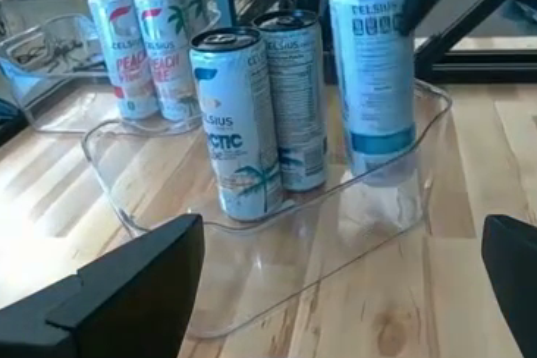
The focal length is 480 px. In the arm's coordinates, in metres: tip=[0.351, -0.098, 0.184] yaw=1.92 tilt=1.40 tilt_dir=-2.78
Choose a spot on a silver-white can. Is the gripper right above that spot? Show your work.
Silver-white can: at (373, 49)
Where the gripper would land: below the image
Gap right in the image ≈ 0.032 m
Gap up in the image ≈ 0.231 m
Image right, in the arm's axes = (cos(yaw), sin(yaw)) = (cos(1.92), sin(1.92)) = (-0.342, 0.940)
Image up, in the arm's axes = (-sin(yaw), cos(yaw)) = (-0.940, -0.342)
Move = gap right × image right + gap up × image up = 0.032 × (-0.342, 0.940) + 0.231 × (-0.940, -0.342) = (-0.228, -0.049) m
Goal = tip + move = (0.351, -0.098) + (-0.228, -0.049) = (0.123, -0.147) m
Length of the move = √((-0.228)² + (-0.049)²) = 0.233 m
Lined up (within 0.02 m)? 0.233 ≥ 0.02, so no
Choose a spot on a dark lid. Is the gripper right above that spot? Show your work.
Dark lid: at (223, 40)
Where the gripper would land: below the image
Gap right in the image ≈ -0.076 m
Gap up in the image ≈ 0.263 m
Image right, in the arm's axes = (cos(yaw), sin(yaw)) = (cos(1.92), sin(1.92)) = (-0.342, 0.940)
Image up, in the arm's axes = (-sin(yaw), cos(yaw)) = (-0.940, -0.342)
Move = gap right × image right + gap up × image up = -0.076 × (-0.342, 0.940) + 0.263 × (-0.940, -0.342) = (-0.221, -0.161) m
Goal = tip + move = (0.351, -0.098) + (-0.221, -0.161) = (0.130, -0.259) m
Length of the move = √((-0.221)² + (-0.161)²) = 0.273 m
Lined up (within 0.02 m)? 0.273 ≥ 0.02, so no
